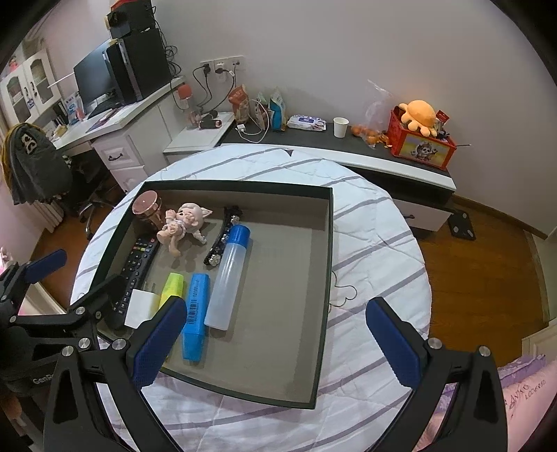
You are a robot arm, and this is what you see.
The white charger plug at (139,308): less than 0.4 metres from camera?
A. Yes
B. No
A.
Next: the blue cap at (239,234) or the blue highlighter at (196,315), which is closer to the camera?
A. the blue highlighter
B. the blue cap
A.
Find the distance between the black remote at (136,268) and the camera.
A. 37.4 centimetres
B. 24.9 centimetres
B.
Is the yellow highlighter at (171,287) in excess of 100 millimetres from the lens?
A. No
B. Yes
B.
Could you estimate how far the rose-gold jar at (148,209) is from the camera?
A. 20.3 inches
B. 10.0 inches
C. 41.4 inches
B.
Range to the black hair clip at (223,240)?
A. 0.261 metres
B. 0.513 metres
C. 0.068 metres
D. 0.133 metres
A.
